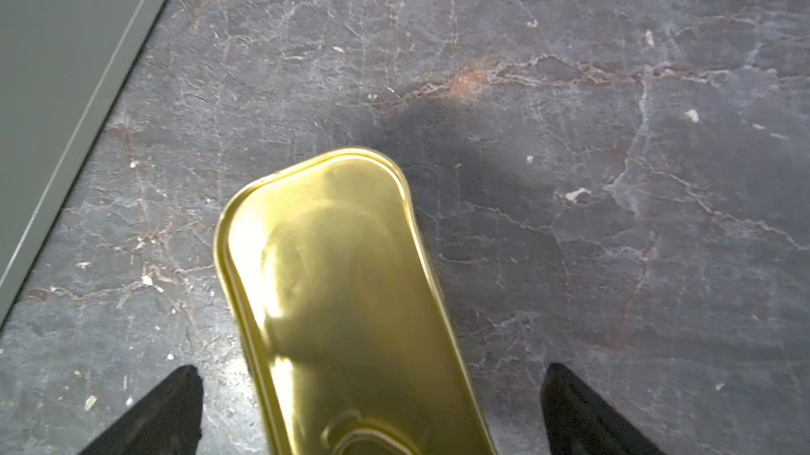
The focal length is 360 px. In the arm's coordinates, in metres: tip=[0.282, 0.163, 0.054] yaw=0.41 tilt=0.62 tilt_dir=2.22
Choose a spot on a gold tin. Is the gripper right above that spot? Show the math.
Gold tin: at (375, 424)
Going straight down, the gripper lands at: (367, 392)
Gap right in the image ≈ 0.002 m
Gap up in the image ≈ -0.005 m
Image right, in the arm's axes = (cos(yaw), sin(yaw)) = (cos(0.41), sin(0.41)) = (0.917, 0.399)
Image up, in the arm's axes = (-sin(yaw), cos(yaw)) = (-0.399, 0.917)
Move = gap right × image right + gap up × image up = 0.002 × (0.917, 0.399) + (-0.005) × (-0.399, 0.917) = (0.004, -0.004) m
Target = tip + move = (0.282, 0.163) + (0.004, -0.004) = (0.286, 0.159) m
Length of the move = √(0.004² + (-0.004)²) = 0.006 m
Lined up (within 0.02 m)? 0.006 < 0.02, so yes
